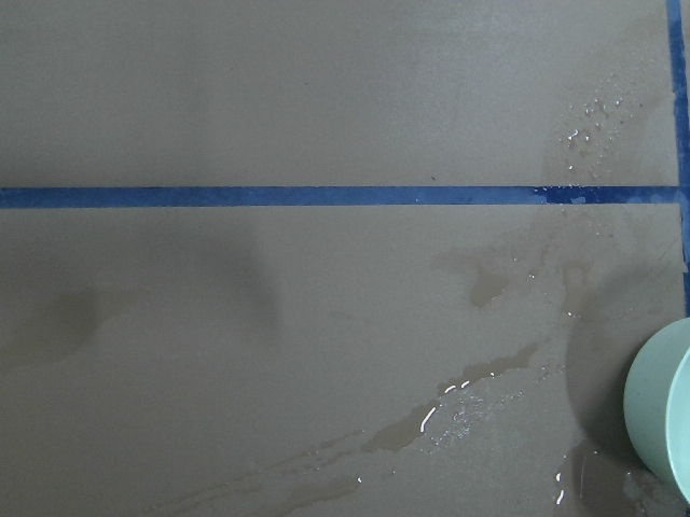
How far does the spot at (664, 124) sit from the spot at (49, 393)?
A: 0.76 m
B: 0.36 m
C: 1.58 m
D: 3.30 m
B
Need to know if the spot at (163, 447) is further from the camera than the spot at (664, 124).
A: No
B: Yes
A
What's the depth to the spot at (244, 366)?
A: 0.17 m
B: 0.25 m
B
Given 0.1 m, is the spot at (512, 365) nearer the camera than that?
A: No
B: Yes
A
